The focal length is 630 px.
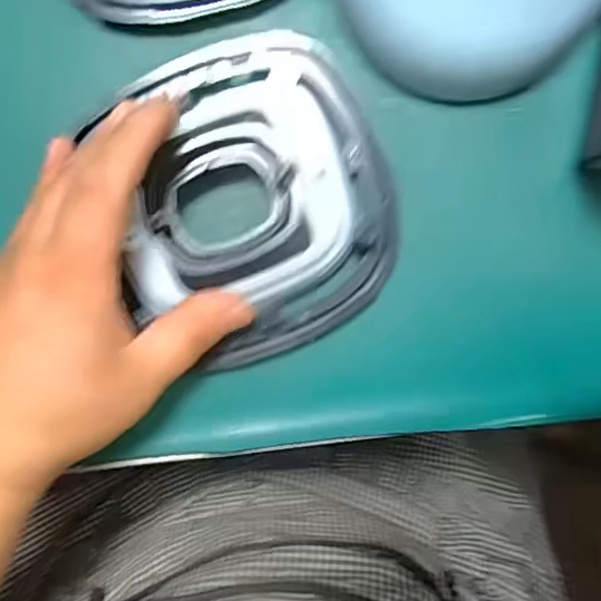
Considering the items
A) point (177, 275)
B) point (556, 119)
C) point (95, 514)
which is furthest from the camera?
point (95, 514)

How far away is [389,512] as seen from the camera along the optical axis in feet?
1.408

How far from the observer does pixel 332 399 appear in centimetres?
31.2

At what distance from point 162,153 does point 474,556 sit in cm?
34.0

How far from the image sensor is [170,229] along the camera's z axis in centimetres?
26.5

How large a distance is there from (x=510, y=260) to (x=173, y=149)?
162 millimetres

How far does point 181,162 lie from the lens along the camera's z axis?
0.870 ft

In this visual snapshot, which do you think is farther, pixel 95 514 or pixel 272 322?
pixel 95 514

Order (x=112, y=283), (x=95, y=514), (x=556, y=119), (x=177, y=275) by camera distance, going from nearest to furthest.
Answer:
(x=112, y=283) → (x=177, y=275) → (x=556, y=119) → (x=95, y=514)

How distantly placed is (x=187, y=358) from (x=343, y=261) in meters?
0.080

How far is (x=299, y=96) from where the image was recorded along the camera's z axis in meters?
0.281

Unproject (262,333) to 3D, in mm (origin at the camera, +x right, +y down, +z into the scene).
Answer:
(-18, 15, 279)

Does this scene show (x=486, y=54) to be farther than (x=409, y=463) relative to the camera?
No

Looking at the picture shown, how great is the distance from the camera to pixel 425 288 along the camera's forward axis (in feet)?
1.026

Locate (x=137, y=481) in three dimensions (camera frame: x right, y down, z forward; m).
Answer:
(-0.129, 0.143, 0.476)

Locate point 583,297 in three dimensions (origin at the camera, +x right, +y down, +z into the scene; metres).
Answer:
(0.125, -0.001, 0.296)

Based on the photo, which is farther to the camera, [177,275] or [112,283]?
[177,275]

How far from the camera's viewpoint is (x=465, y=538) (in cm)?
44.2

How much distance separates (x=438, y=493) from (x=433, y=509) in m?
0.016

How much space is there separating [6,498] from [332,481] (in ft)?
0.871

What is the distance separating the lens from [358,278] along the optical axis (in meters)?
0.282

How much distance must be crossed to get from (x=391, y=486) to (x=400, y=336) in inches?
7.34

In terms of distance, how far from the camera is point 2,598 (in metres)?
0.420
